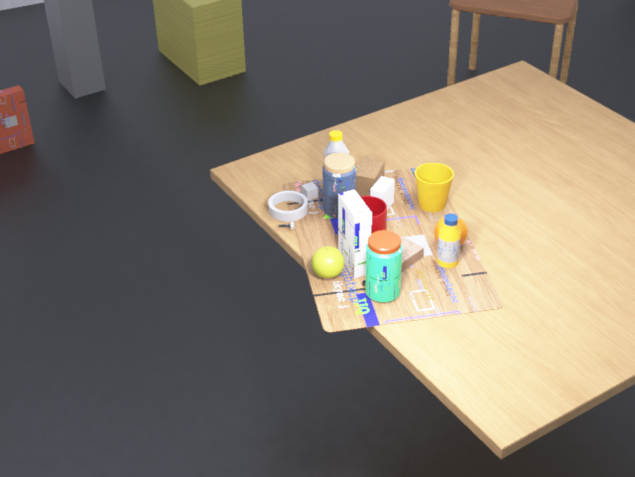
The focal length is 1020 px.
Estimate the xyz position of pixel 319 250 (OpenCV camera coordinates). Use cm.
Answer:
(0.5, 2.7, 221.9)

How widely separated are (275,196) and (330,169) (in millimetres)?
185

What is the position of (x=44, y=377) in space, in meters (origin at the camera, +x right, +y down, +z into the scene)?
(-0.767, 0.389, 2.873)

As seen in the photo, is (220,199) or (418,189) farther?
(220,199)

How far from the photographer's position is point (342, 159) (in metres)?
2.36

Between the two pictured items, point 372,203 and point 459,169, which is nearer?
point 372,203

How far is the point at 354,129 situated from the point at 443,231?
619mm

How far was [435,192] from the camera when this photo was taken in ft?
7.83

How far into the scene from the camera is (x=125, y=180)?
3664mm

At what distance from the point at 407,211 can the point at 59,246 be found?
1.40m

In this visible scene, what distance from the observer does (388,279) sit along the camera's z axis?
2.13 meters

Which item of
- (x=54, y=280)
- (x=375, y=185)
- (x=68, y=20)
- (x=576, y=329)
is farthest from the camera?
(x=68, y=20)

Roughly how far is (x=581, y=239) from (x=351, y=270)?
54.3 centimetres

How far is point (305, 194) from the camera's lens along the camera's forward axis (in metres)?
2.48

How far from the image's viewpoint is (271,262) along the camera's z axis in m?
3.27

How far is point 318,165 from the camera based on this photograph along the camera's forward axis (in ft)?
8.56

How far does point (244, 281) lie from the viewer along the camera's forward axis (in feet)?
10.49
